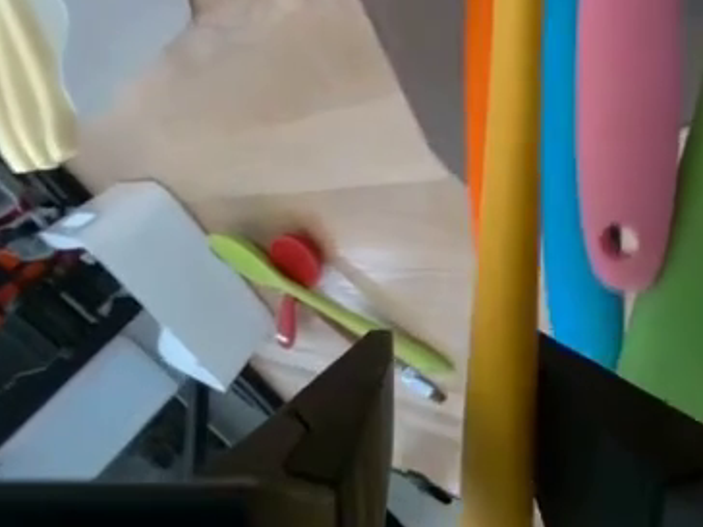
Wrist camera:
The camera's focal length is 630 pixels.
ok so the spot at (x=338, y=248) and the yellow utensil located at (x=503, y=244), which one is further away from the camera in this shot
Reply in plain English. Measured from the camera, the farther of the spot at (x=338, y=248) and the yellow utensil located at (x=503, y=244) is the spot at (x=338, y=248).
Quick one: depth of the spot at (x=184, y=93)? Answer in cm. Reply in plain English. Seen from the camera, the spot at (x=184, y=93) lies at a depth of 40.2 centimetres.
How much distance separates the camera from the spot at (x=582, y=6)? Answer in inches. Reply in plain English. Seen from the camera, the spot at (x=582, y=6) lies at a depth of 4.2 inches.
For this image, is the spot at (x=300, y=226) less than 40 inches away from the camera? yep
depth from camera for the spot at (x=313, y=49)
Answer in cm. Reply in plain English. The distance between the lens and the spot at (x=313, y=49) is 28.9 centimetres.
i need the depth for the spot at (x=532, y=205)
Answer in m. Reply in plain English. Measured from the camera, the spot at (x=532, y=205) is 0.092 metres away.
